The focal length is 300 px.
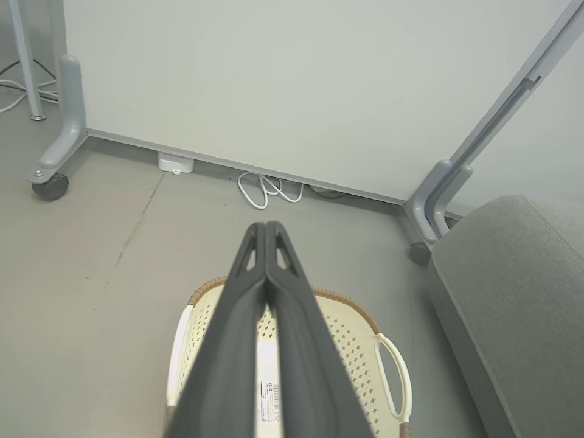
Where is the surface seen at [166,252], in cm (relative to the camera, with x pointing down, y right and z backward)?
(7.1, -26.0, -60.7)

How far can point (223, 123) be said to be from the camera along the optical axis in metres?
0.706

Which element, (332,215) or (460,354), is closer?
(460,354)

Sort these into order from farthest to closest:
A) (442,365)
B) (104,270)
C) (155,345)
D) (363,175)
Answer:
(363,175)
(442,365)
(104,270)
(155,345)

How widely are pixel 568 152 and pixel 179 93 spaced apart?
1.061 m

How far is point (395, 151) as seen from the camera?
80.7 centimetres

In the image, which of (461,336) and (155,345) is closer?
(155,345)

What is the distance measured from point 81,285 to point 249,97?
0.512 m

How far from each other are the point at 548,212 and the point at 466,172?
14.41 inches

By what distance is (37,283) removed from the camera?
474 mm

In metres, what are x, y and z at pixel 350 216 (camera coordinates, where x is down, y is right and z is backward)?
(-0.007, 0.179, -0.917)

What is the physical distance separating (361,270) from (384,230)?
0.695ft

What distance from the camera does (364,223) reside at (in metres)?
0.917

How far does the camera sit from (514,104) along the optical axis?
740 mm

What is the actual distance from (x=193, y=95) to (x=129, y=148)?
284 mm

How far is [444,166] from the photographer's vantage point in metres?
0.855

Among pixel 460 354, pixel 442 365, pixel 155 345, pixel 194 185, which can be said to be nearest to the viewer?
pixel 155 345

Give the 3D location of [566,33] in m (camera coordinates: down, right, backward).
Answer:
(-0.403, 0.599, -0.631)

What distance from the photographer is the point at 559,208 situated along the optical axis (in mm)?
544

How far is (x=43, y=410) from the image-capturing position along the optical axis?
1.207 ft

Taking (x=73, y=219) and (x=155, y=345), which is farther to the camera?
(x=73, y=219)

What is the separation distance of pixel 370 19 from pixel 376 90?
15.0 centimetres

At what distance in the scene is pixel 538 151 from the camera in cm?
84.2
